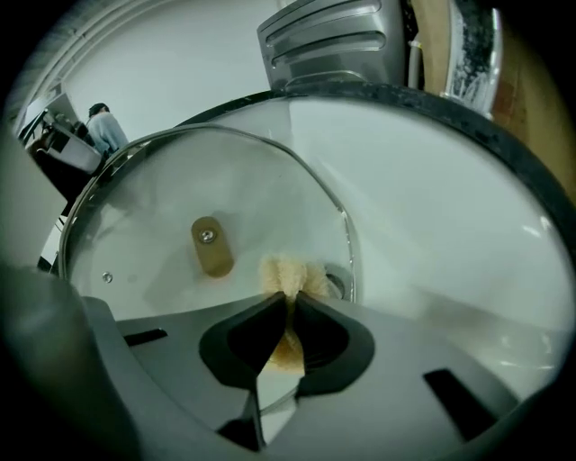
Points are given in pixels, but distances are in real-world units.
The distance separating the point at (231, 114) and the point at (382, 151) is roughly 0.199 m.
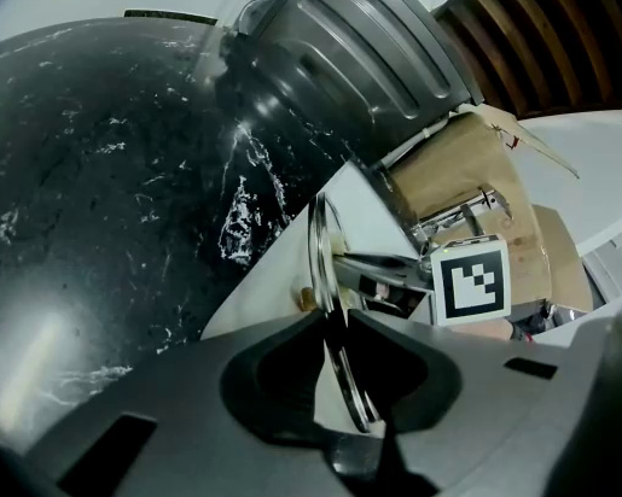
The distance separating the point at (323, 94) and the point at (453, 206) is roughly 0.342 m.
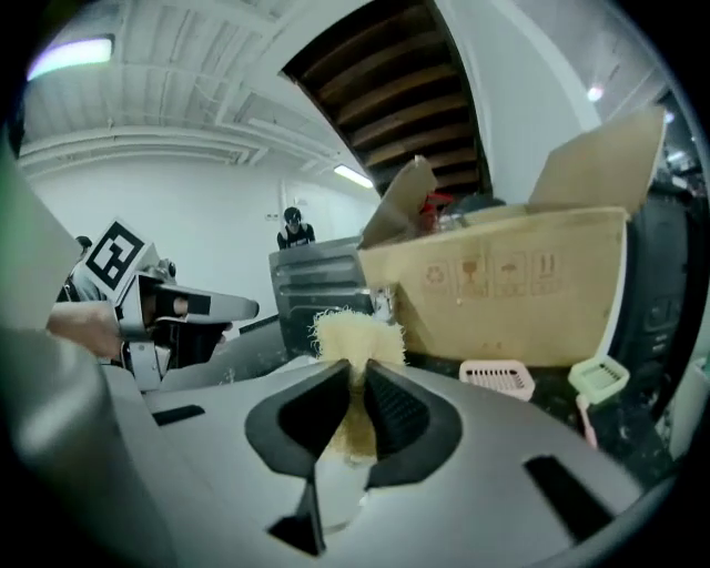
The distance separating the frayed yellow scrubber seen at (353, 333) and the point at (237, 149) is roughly 2.546 m.
